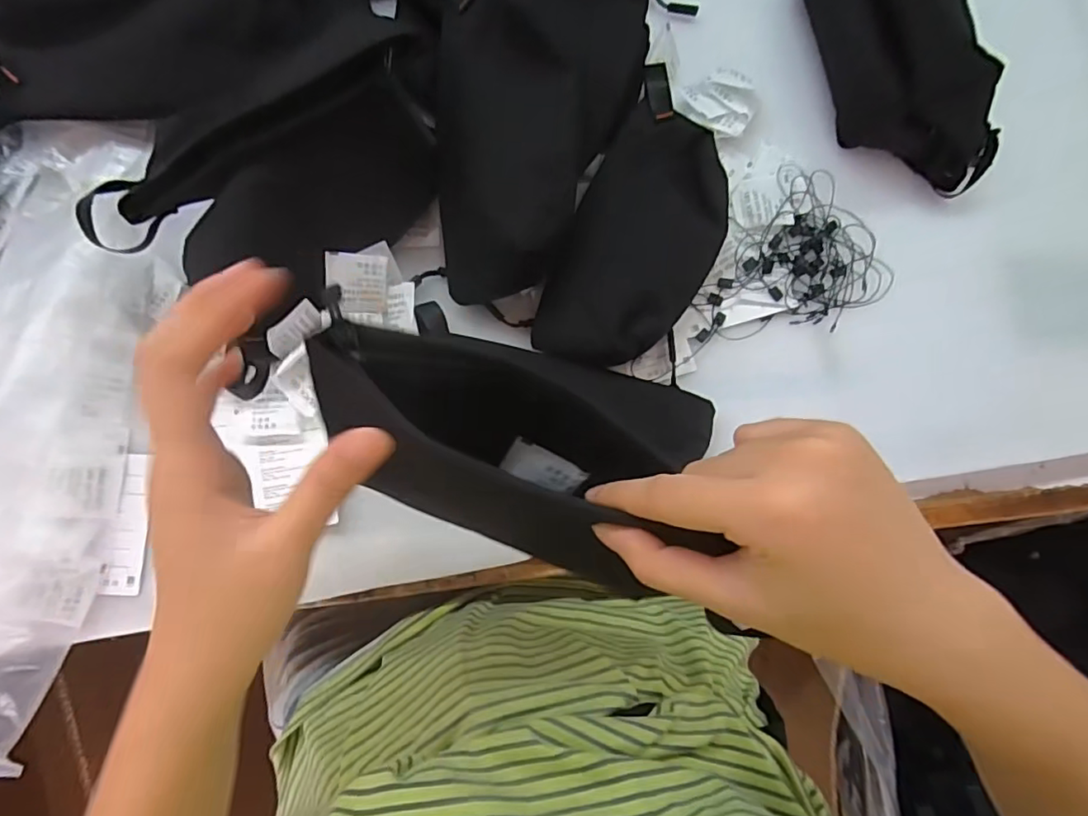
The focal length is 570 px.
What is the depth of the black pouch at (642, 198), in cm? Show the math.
Edges: (666, 73), (533, 344)
Real span ≈ 20.9 cm
Apparent span = √((666 - 533)² + (344 - 73)²) = 302 px
Depth = focal length × real span / apparent span = 570 × 20.9 / 302 = 39.4 cm
